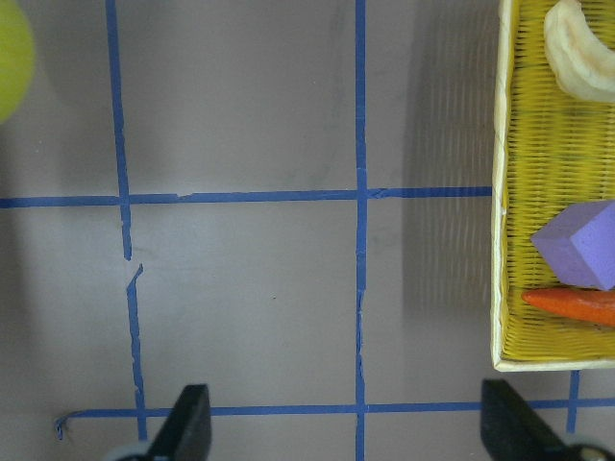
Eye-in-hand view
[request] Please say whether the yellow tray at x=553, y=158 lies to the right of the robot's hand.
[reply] yep
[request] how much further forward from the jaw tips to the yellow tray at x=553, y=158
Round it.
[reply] ~30 centimeters
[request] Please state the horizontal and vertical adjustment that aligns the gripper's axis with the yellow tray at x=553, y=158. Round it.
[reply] right by 23 centimeters / up by 10 centimeters
